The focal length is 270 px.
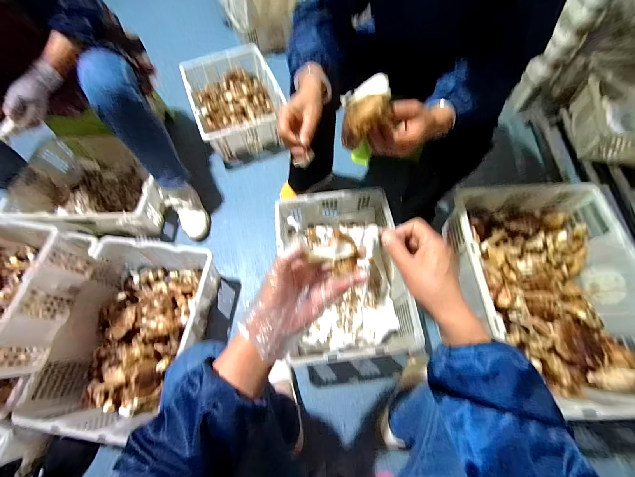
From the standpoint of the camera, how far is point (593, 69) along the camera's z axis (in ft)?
3.340

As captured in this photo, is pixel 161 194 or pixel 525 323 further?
pixel 161 194

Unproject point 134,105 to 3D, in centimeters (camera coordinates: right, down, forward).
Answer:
(-49.6, -36.1, 73.5)

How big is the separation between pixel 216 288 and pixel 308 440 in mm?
525

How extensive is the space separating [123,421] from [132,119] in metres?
0.805

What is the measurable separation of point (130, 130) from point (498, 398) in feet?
3.267

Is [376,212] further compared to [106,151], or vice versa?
[106,151]

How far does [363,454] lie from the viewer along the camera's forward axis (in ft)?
2.413

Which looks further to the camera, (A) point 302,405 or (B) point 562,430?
(A) point 302,405

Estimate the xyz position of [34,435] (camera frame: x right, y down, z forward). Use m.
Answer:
(-0.677, 0.471, 0.648)

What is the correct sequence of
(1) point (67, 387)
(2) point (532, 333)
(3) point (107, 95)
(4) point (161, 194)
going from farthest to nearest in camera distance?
(4) point (161, 194)
(1) point (67, 387)
(3) point (107, 95)
(2) point (532, 333)

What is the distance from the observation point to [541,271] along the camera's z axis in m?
0.644

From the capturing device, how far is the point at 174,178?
91.4cm

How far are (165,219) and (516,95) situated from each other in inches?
62.63

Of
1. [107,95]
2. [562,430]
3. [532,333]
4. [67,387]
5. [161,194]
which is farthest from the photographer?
[161,194]

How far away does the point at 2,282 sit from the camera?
74.1 cm

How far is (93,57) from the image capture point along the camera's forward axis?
715 millimetres

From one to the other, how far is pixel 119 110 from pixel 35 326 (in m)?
0.583

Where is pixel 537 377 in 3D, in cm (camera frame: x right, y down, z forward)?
(23.7, 14.9, 29.2)

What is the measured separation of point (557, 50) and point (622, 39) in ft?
0.556

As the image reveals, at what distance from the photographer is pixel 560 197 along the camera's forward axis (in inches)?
27.65

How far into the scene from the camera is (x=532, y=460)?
26.5cm

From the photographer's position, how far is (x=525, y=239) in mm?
711
